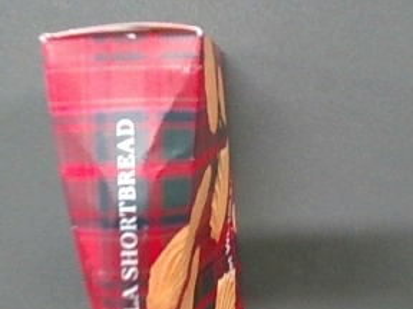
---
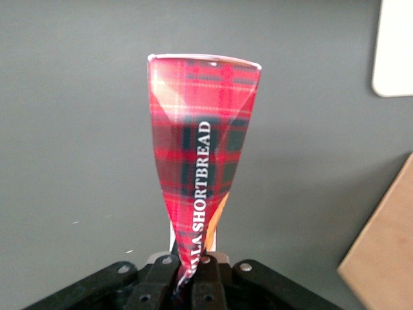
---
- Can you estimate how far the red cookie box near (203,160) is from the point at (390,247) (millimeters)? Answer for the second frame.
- roughly 636 mm
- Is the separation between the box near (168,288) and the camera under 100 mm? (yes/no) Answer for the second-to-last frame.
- no
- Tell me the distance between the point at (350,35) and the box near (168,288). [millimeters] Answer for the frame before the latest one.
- roughly 147 mm
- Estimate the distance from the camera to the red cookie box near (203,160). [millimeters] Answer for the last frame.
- roughly 89 mm
